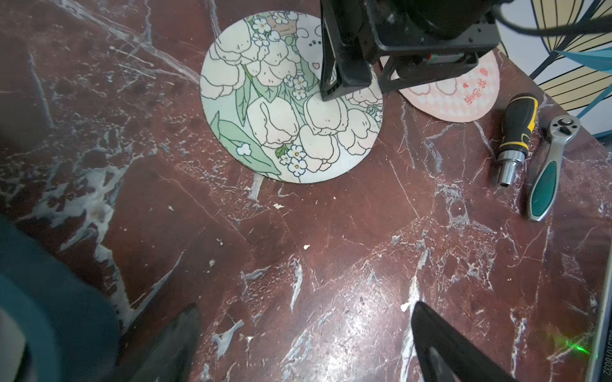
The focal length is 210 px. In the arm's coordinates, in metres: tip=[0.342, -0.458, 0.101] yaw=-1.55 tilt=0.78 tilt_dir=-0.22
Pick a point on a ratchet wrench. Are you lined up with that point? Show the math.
Ratchet wrench: pixel (550, 166)
Going straight down, the gripper lands at: (282, 286)
Offset right in the picture ≈ 0.304 m
Offset up in the picture ≈ 0.113 m
Picture right, in the arm's axes = (cos(yaw), sin(yaw)) = (cos(-1.55), sin(-1.55)) = (0.021, -1.000)
Picture up, in the arm's axes = (-sin(yaw), cos(yaw)) = (1.000, 0.021)
Move = offset right × picture right + offset up × picture up = 0.304 × (0.021, -1.000) + 0.113 × (1.000, 0.021) = (0.119, -0.302) m
Target = tip + move = (0.342, -0.458) + (0.119, -0.302) = (0.461, -0.760) m
Distance to move = √(0.119² + (-0.302)²) = 0.325 m
Lined up (within 0.02 m)? 0.325 ≥ 0.02, so no
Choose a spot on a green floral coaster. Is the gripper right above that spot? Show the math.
Green floral coaster: pixel (287, 99)
Going straight down, the gripper lands at: (282, 286)
Offset right in the picture ≈ 0.000 m
Offset up in the picture ≈ 0.159 m
Picture right, in the arm's axes = (cos(yaw), sin(yaw)) = (cos(-1.55), sin(-1.55)) = (0.021, -1.000)
Picture up, in the arm's axes = (-sin(yaw), cos(yaw)) = (1.000, 0.021)
Move = offset right × picture right + offset up × picture up = 0.000 × (0.021, -1.000) + 0.159 × (1.000, 0.021) = (0.159, 0.003) m
Target = tip + move = (0.342, -0.458) + (0.159, 0.003) = (0.501, -0.455) m
Distance to move = √(0.159² + 0.003²) = 0.159 m
Lined up (within 0.02 m)? 0.159 ≥ 0.02, so no
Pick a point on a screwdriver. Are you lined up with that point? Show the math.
Screwdriver: pixel (516, 132)
Going straight down, the gripper lands at: (282, 286)
Offset right in the picture ≈ 0.255 m
Offset up in the picture ≈ 0.144 m
Picture right, in the arm's axes = (cos(yaw), sin(yaw)) = (cos(-1.55), sin(-1.55)) = (0.021, -1.000)
Picture up, in the arm's axes = (-sin(yaw), cos(yaw)) = (1.000, 0.021)
Move = offset right × picture right + offset up × picture up = 0.255 × (0.021, -1.000) + 0.144 × (1.000, 0.021) = (0.149, -0.252) m
Target = tip + move = (0.342, -0.458) + (0.149, -0.252) = (0.491, -0.710) m
Distance to move = √(0.149² + (-0.252)²) = 0.293 m
Lined up (within 0.02 m)? 0.293 ≥ 0.02, so no
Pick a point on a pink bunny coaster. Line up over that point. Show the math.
Pink bunny coaster: pixel (464, 92)
Going straight down, the gripper lands at: (282, 286)
Offset right in the picture ≈ 0.217 m
Offset up in the picture ≈ 0.201 m
Picture right, in the arm's axes = (cos(yaw), sin(yaw)) = (cos(-1.55), sin(-1.55)) = (0.021, -1.000)
Picture up, in the arm's axes = (-sin(yaw), cos(yaw)) = (1.000, 0.021)
Move = offset right × picture right + offset up × picture up = 0.217 × (0.021, -1.000) + 0.201 × (1.000, 0.021) = (0.206, -0.213) m
Target = tip + move = (0.342, -0.458) + (0.206, -0.213) = (0.548, -0.671) m
Distance to move = √(0.206² + (-0.213)²) = 0.296 m
Already lined up (within 0.02 m)? 0.296 ≥ 0.02, so no
